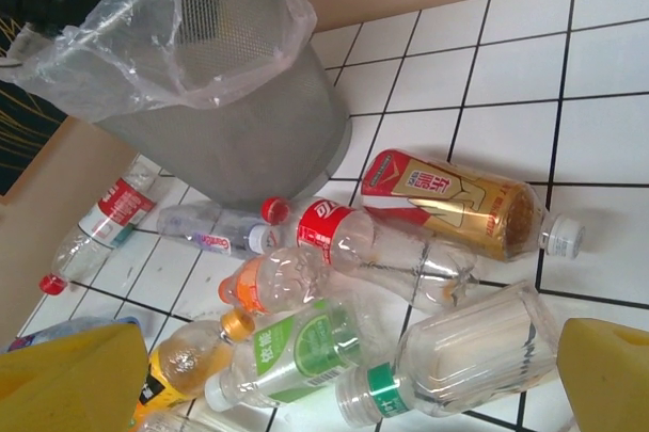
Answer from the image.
left/right distance from the fingertips to the gold cap located at 238,326
In inches, please. Answer in JSON. Use signs: + is right. -> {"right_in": -3.9}
After going 20 inches forward, am I still short of the gold cap located at 238,326? Answer in JSON. -> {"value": false}
